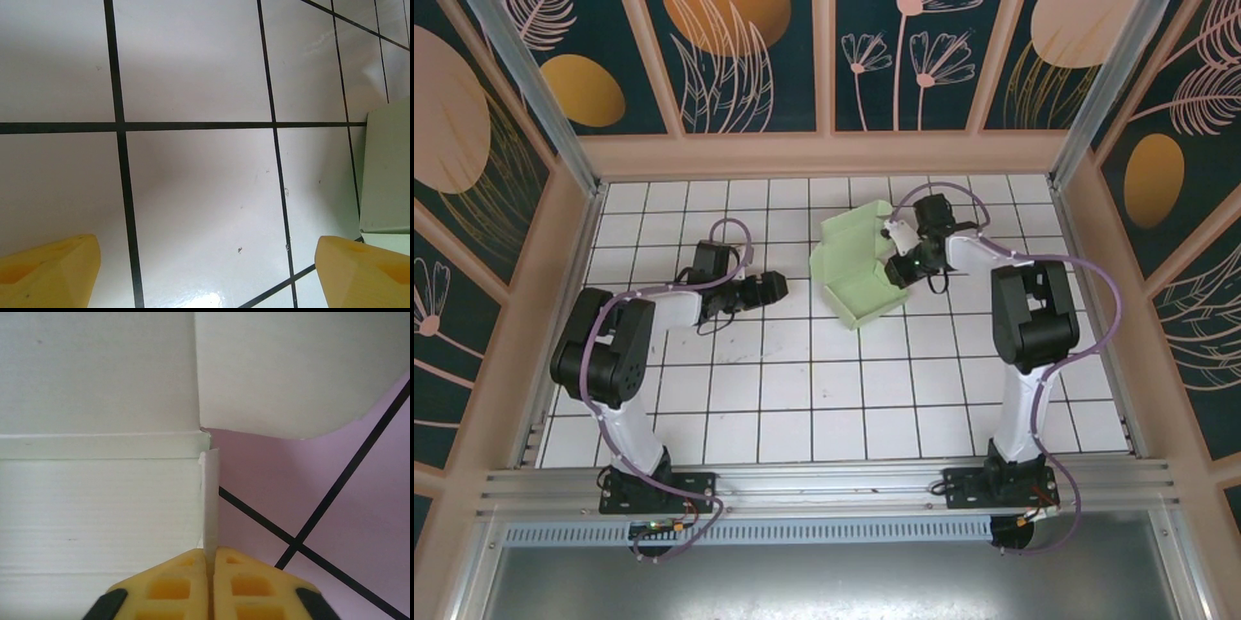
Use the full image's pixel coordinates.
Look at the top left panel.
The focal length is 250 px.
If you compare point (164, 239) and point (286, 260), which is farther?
point (286, 260)

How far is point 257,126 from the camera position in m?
0.156

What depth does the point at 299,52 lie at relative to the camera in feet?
0.620

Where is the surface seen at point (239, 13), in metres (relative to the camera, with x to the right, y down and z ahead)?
(0.022, -0.088, 0.156)

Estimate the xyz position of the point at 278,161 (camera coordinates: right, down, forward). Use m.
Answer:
(0.049, 0.004, 0.165)

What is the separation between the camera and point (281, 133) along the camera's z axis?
0.168 meters

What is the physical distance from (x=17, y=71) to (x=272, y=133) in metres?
0.134

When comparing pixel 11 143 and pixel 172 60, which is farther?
pixel 172 60

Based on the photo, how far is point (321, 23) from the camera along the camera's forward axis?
21.1cm

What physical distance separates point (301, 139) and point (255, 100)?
2.00 inches

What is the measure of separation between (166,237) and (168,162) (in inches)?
1.35

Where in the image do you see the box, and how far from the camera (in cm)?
[387, 174], 19.5 cm

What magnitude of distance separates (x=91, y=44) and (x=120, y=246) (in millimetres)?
84

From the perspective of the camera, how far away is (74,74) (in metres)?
0.099

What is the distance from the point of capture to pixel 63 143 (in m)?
0.095

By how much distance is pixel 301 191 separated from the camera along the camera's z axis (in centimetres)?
17.6

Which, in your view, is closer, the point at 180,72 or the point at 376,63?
the point at 180,72

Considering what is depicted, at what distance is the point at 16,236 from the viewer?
84 millimetres
